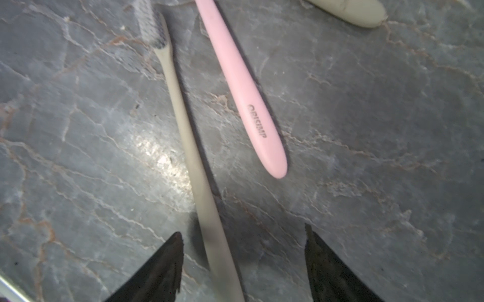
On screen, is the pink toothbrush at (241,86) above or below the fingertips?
above

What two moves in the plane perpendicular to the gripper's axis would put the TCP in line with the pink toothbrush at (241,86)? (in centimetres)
0.2 centimetres to the left; 7.4 centimetres up

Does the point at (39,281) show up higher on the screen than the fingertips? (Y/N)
N

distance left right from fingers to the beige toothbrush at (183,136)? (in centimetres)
3.6 centimetres to the left

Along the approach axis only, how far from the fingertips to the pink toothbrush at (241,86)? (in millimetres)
33 millimetres

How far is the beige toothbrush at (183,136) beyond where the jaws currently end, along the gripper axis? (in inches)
1.1 inches

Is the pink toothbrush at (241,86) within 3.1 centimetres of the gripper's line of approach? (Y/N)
N

